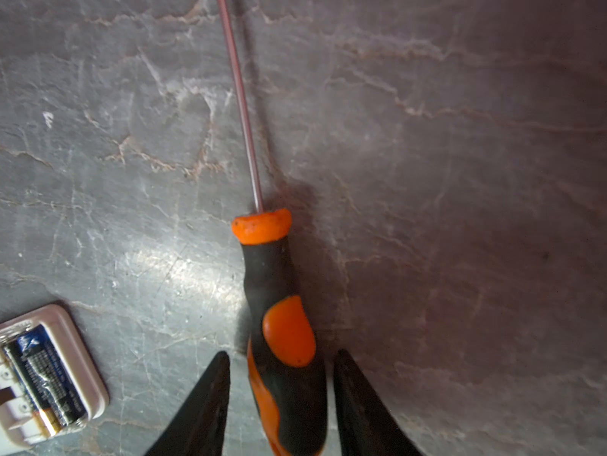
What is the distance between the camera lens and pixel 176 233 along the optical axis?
96mm

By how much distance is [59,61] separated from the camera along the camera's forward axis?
86 millimetres

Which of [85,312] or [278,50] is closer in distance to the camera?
[278,50]

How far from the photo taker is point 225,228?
9.5 centimetres

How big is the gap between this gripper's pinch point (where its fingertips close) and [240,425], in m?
0.04

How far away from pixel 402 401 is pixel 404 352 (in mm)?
20

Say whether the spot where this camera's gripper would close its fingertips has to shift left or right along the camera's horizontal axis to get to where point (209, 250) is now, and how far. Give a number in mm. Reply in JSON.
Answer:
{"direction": "left", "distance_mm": 26}

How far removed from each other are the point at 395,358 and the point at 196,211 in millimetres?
92

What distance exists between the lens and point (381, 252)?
0.308 feet

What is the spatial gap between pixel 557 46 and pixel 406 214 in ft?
0.19

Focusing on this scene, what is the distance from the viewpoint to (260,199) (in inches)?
3.59

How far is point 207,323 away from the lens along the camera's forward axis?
4.06 inches

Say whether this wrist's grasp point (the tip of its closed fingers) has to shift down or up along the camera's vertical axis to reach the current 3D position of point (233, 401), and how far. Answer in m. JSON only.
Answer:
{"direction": "down", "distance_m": 0.022}

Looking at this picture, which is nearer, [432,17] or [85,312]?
[432,17]

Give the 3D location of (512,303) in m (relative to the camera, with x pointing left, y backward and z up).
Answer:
(-0.070, -0.095, -0.024)

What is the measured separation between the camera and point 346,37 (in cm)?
8.1

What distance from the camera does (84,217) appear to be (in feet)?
0.32

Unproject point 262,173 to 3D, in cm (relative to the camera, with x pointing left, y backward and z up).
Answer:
(1.5, -9.0, 1.8)

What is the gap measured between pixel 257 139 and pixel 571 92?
9.4 cm

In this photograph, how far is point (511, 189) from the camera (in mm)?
88

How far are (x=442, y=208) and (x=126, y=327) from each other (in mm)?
133

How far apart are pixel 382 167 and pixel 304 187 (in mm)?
27

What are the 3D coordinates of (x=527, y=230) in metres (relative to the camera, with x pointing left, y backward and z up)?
(-0.071, -0.090, -0.001)

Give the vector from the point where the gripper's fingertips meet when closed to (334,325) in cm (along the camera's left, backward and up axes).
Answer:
(-2.2, -0.5, 1.3)
